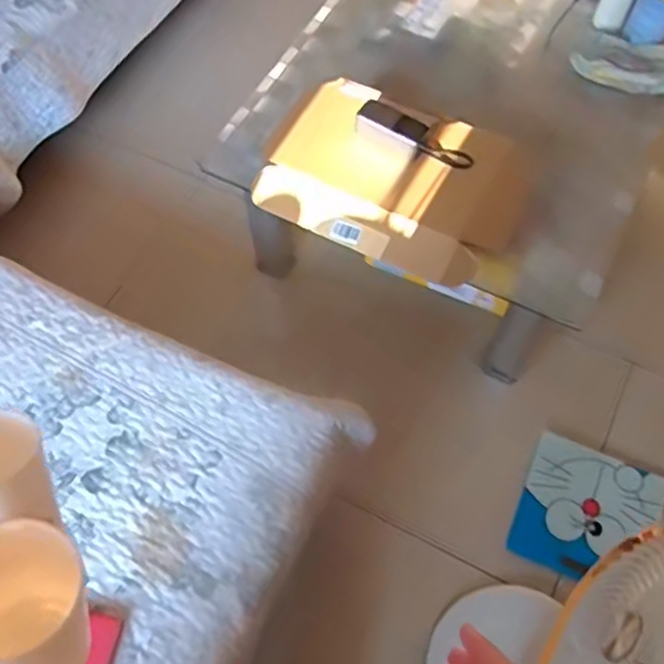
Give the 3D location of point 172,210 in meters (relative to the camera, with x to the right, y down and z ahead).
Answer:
(-0.377, -0.286, 1.580)

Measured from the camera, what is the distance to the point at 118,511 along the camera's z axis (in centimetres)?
99.7

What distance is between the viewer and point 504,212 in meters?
1.192

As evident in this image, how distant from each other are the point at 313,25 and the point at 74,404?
0.961 meters

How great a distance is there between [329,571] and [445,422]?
0.401m

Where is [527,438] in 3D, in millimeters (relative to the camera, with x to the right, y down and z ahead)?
(409, 223, 1406)

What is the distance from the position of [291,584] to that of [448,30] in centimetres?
120.5

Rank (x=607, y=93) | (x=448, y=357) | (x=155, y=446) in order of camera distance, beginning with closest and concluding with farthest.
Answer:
1. (x=155, y=446)
2. (x=607, y=93)
3. (x=448, y=357)

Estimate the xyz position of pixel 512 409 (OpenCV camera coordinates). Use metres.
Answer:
(0.383, 0.166, 1.426)

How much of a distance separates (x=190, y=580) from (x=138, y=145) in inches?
41.21

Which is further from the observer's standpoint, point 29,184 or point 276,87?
point 29,184

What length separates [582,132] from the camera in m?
1.279

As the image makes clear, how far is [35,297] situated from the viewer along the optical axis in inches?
46.72

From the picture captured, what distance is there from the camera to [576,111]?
1297 mm

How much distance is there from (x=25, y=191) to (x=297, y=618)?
1.150m

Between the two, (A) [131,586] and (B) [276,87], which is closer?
(A) [131,586]

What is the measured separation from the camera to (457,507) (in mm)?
1411

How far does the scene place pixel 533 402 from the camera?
141.4 cm

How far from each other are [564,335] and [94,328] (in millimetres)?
929

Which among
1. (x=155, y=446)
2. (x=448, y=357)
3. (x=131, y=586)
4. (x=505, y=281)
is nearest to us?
(x=131, y=586)

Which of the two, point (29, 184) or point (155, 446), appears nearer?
point (155, 446)

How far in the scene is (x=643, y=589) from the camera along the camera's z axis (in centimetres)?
67.6

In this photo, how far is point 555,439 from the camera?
4.612 ft
